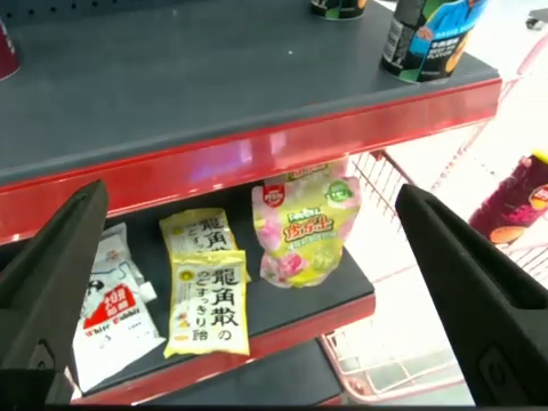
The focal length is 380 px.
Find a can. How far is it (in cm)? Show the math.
Position in the image: (434, 23)
Edge pixels: (392, 22), (463, 46)
Span in the image = sqrt((463 - 392)**2 + (46 - 22)**2) = 75 px
True span ~ 6.2 cm
Depth = focal length * true span / span in the image = 380 * 6.2 / 75 = 31.4 cm
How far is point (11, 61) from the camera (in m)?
0.359
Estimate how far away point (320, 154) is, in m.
0.316
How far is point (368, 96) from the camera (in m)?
0.314
